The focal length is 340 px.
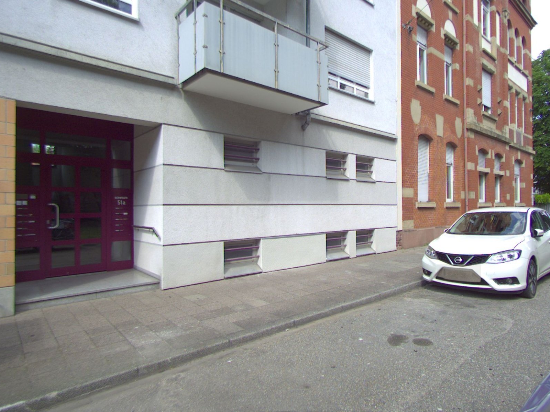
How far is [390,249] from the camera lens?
10489 mm

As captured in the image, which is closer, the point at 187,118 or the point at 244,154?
the point at 187,118

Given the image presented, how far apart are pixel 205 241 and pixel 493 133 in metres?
15.2

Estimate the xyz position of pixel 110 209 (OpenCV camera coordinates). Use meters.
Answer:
(-3.27, 0.07, 6.94)

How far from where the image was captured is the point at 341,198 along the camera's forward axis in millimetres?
9072

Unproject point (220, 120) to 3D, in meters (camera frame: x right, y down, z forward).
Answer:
(-1.07, -1.62, 6.74)

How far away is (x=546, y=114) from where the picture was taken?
32491 millimetres

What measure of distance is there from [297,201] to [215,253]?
240 centimetres

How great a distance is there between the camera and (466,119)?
46.6 feet

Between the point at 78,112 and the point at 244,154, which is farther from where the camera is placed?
the point at 244,154

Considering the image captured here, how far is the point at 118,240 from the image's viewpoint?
7016 millimetres

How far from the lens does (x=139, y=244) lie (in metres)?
6.97

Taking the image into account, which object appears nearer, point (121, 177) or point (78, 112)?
point (78, 112)

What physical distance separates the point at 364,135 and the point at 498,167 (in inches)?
443

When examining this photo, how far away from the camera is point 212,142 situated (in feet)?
21.7

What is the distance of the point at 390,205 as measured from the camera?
34.7 feet

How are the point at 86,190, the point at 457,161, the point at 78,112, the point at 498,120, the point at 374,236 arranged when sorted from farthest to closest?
the point at 498,120
the point at 457,161
the point at 374,236
the point at 86,190
the point at 78,112

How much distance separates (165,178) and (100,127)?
198 centimetres

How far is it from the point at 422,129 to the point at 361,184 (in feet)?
13.1

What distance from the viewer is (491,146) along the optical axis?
15.6m

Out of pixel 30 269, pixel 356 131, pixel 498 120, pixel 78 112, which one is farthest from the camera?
pixel 498 120

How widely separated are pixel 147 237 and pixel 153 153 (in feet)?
5.02

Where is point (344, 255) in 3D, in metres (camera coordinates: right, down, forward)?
(1.87, 1.27, 9.09)
